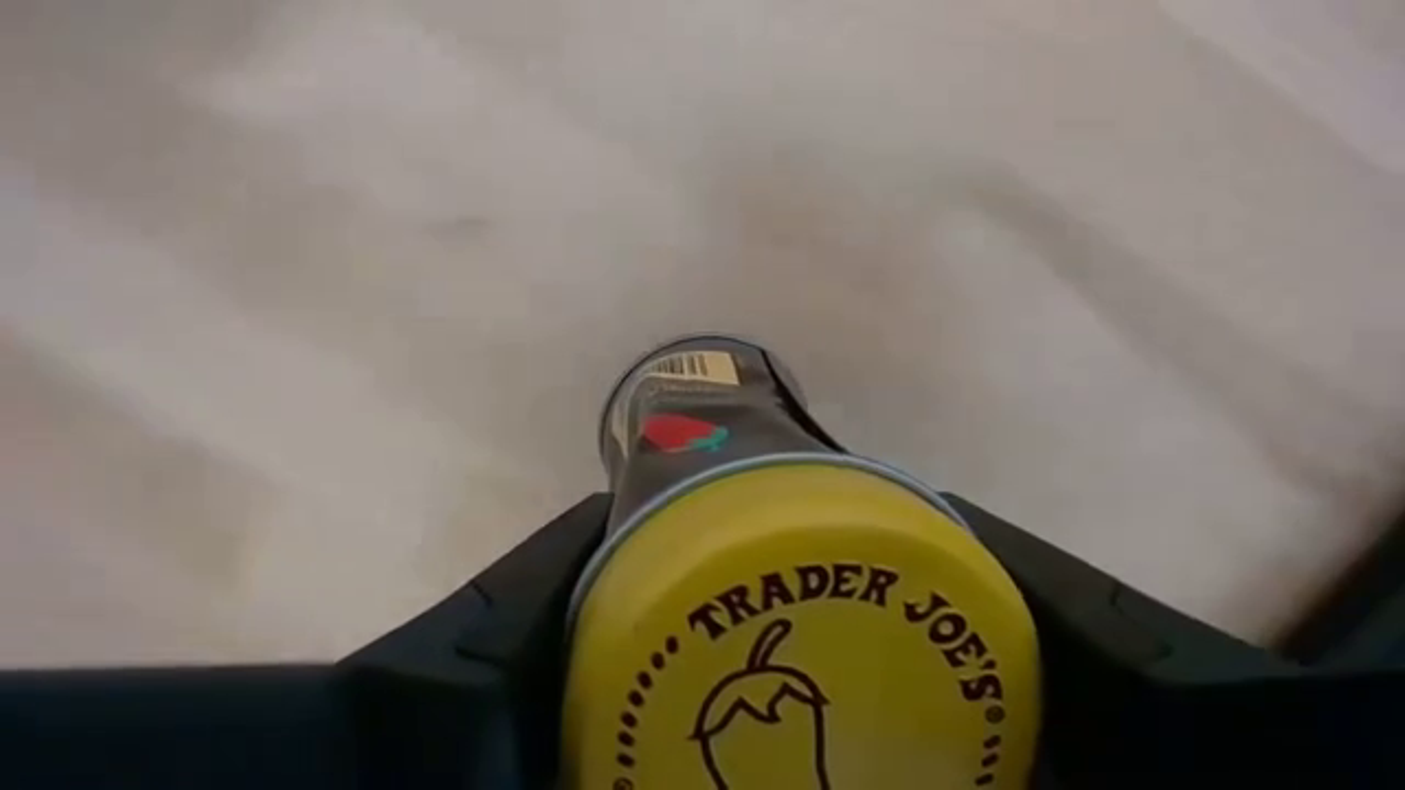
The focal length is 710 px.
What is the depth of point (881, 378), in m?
0.198
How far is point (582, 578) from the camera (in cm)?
7.5
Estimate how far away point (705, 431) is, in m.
0.094
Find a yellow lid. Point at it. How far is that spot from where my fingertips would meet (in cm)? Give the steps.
Where the fingertips would meet: pixel (772, 519), depth ≈ 10.9 cm
Yellow lid: pixel (806, 648), depth ≈ 6.6 cm
Forward = object depth - fingertip depth = 6.6 - 10.9 = -4.3 cm
Right of the fingertips ≈ -0.1 cm
Down from the fingertips ≈ 0.5 cm
Distance = √(forward² + right² + down²) = √((-4.3)² + (-0.1)² + 0.5²) = 4.3 cm
